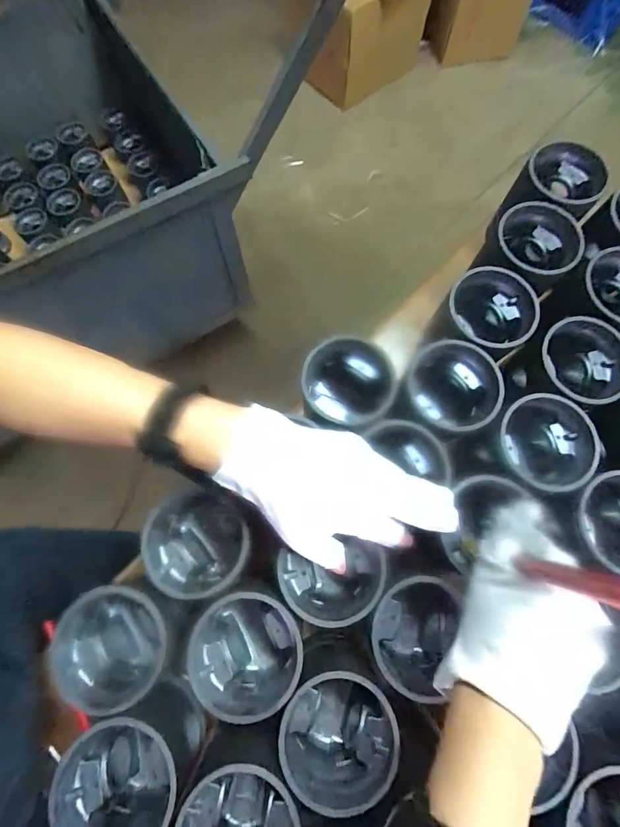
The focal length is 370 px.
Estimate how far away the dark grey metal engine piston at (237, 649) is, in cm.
33.0
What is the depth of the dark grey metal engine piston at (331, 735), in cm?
31.2
